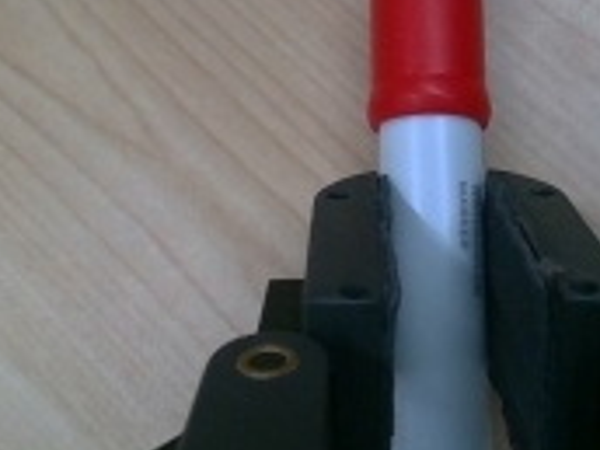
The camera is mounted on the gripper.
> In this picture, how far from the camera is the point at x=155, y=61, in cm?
12.3cm
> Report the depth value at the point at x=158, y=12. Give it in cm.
12.4cm
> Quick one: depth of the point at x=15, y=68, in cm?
12.6cm
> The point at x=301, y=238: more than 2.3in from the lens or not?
yes
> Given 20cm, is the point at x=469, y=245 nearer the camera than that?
yes
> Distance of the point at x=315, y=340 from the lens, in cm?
7.3cm
